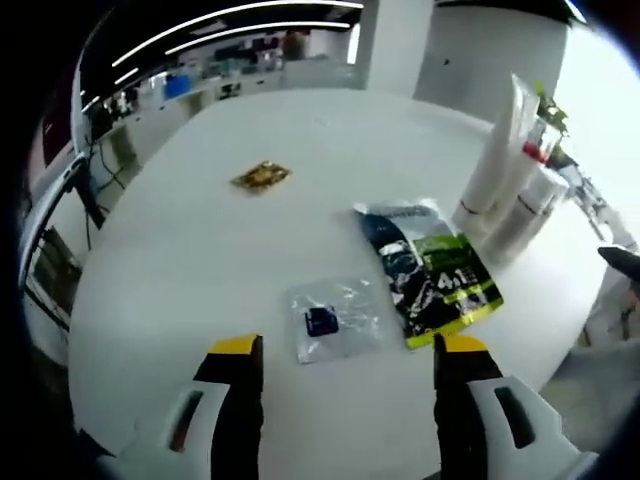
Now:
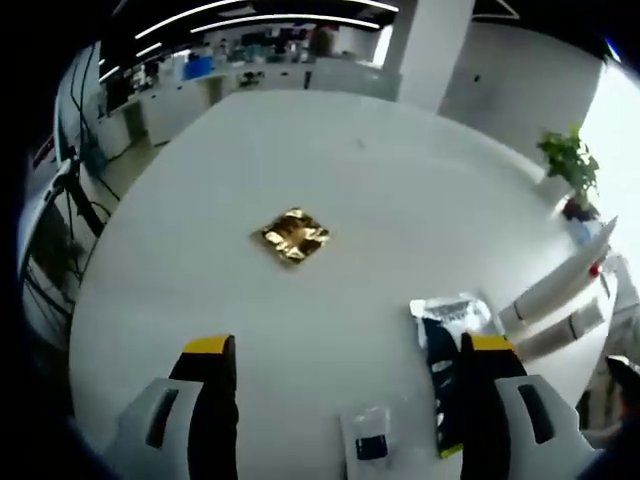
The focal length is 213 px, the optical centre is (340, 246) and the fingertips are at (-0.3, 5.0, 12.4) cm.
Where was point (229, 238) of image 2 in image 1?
[213, 186]
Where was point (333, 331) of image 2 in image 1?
[289, 226]
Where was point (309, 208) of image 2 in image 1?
[275, 160]
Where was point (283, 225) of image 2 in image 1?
[255, 172]
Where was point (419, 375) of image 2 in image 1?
[368, 256]
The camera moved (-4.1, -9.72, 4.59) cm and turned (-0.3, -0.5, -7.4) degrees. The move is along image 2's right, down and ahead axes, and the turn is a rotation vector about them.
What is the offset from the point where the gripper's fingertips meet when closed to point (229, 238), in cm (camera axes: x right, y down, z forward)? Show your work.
Match in image 1: (213, 186)
Lens distortion: too large to triangulate
Depth by eye ≈ 20.2 cm
Right of the camera ≈ -11.7 cm
Down from the camera ≈ -0.8 cm
Offset = (right, down, depth) - fingertips = (-11.7, -0.8, 20.2) - (-0.3, 5.0, 12.4) = (-11.4, -5.8, 7.8) cm
Would the fingertips close on that exact spot? no
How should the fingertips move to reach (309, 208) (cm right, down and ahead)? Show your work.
Match in image 1: (275, 160)
Lens distortion: too large to triangulate
Depth by eye ≈ 24.7 cm
Right of the camera = (x - centre x) × depth / focal length = (309 - 340) × 24.7 / 213 = -3.6 cm
Down from the camera = (y - centre y) × depth / focal length = (208 - 246) × 24.7 / 213 = -4.4 cm
Offset = (right, down, depth) - fingertips = (-3.6, -4.4, 24.7) - (-0.3, 5.0, 12.4) = (-3.3, -9.4, 12.3) cm
Would the fingertips close on that exact spot? no
